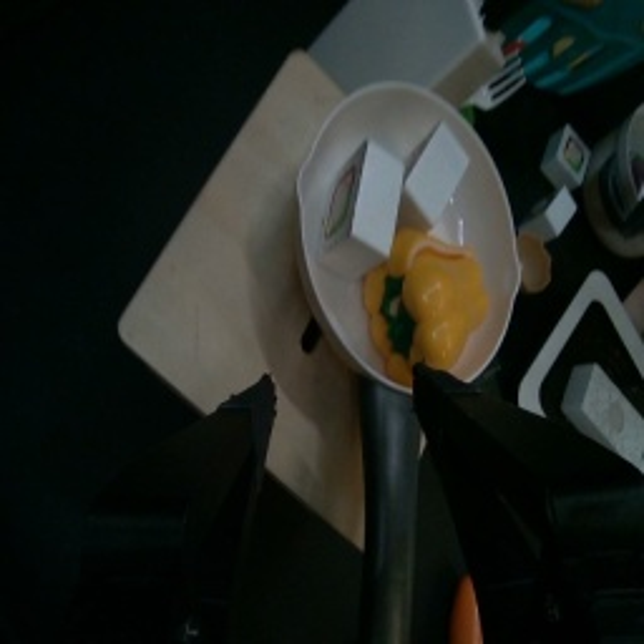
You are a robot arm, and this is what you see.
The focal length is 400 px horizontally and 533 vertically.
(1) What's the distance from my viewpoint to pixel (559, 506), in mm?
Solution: 69 millimeters
